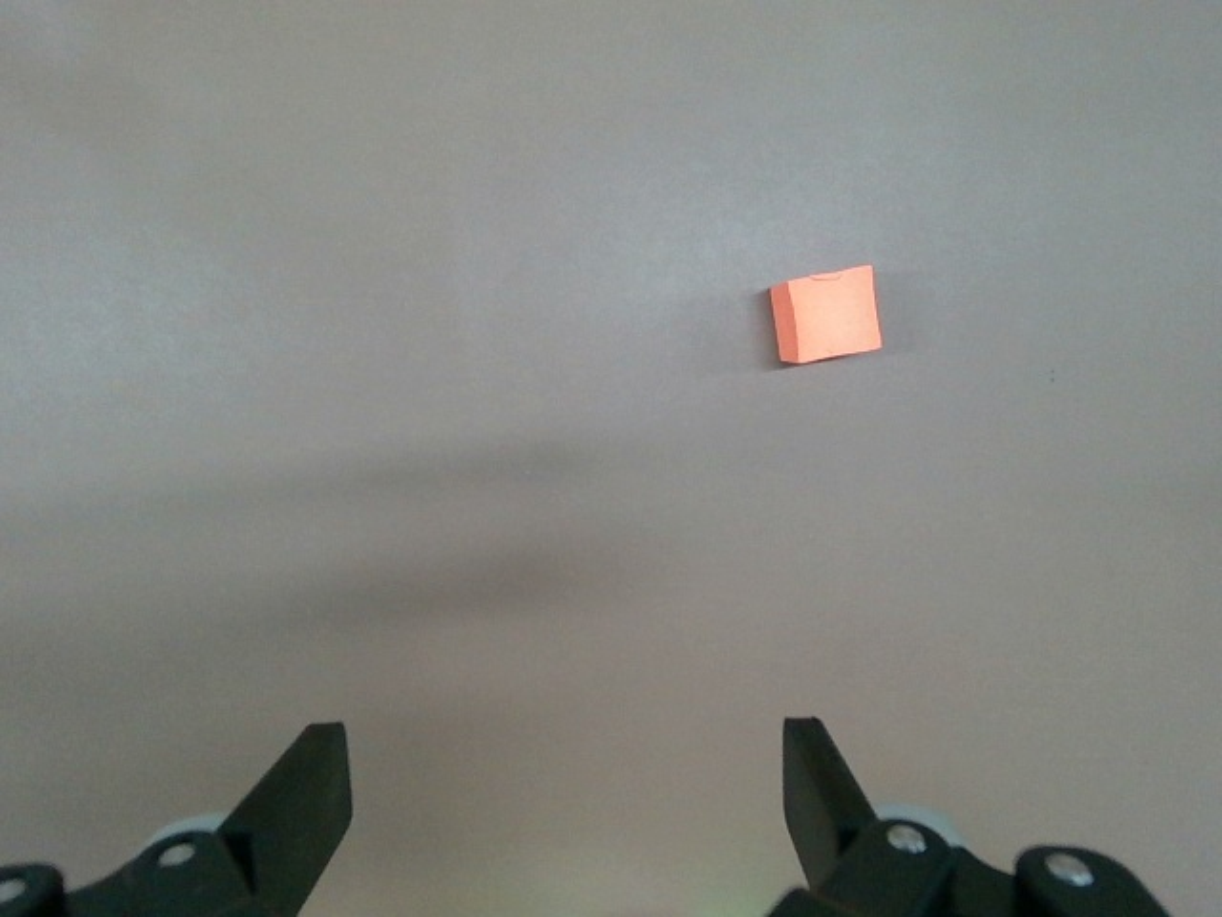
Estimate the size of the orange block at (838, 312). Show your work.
Real span ≈ 7.3 cm
Edge pixels: (775, 325), (875, 306)
Apparent span = √((875 - 775)² + (325 - 306)²) = 102 px
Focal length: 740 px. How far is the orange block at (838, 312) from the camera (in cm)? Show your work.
Distance from the camera = focal length · real span / apparent span = 740 · 7.3 / 102 = 53.0 cm
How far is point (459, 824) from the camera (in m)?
0.649
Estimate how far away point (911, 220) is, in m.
0.573
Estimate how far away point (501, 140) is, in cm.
56.7
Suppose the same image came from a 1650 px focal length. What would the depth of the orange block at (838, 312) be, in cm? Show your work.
Distance from the camera = focal length · real span / apparent span = 1650 · 7.3 / 102 = 118.1 cm
